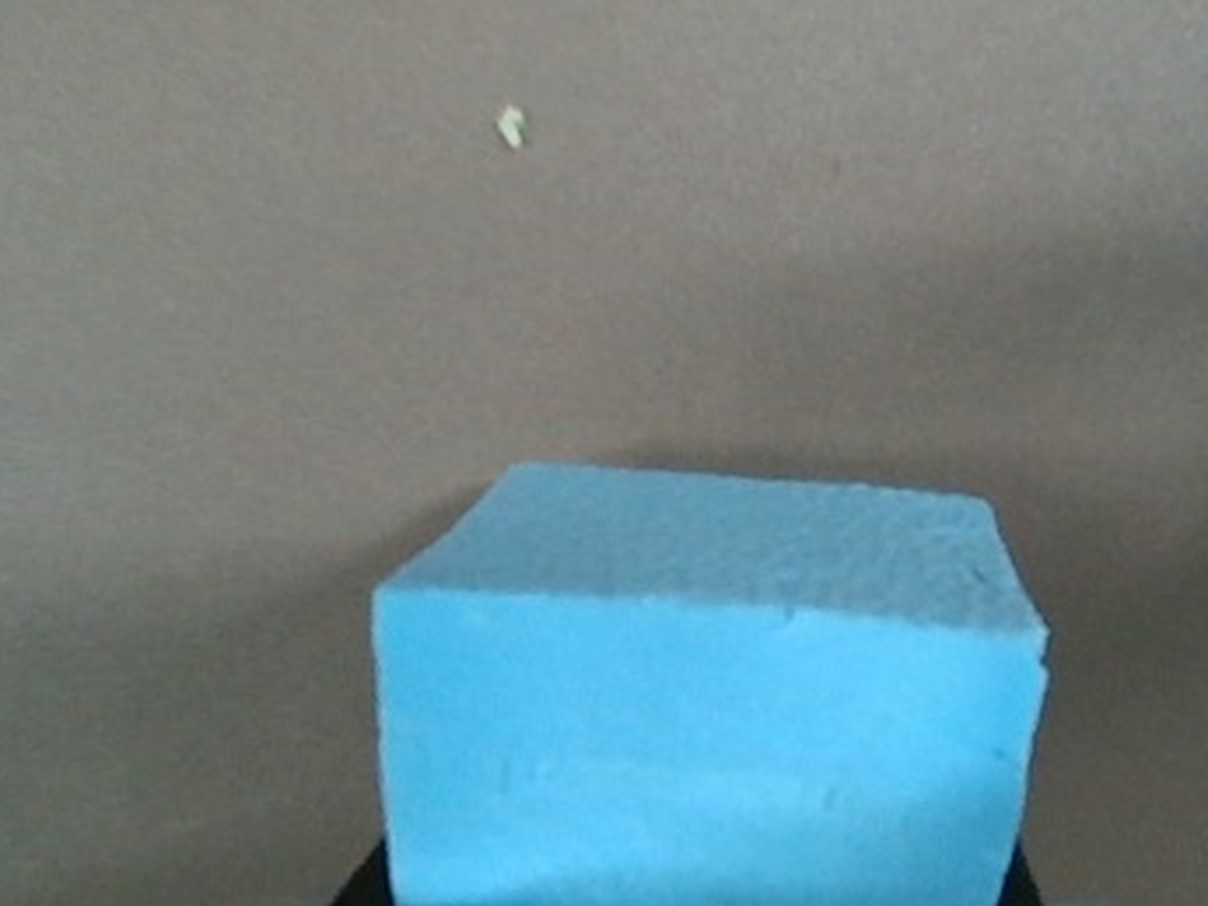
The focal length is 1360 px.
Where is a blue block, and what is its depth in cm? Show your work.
Pixel: (712, 722)
Endpoints: (390, 830), (1017, 830)
Size in pixels = 1017 - 390 = 627 px
Real size: about 5.2 cm
Depth = focal length * real size / size in pixels = 1360 * 5.2 / 627 = 11.3 cm
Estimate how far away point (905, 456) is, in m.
0.199
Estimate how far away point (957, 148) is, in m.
0.201
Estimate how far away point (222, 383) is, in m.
0.178
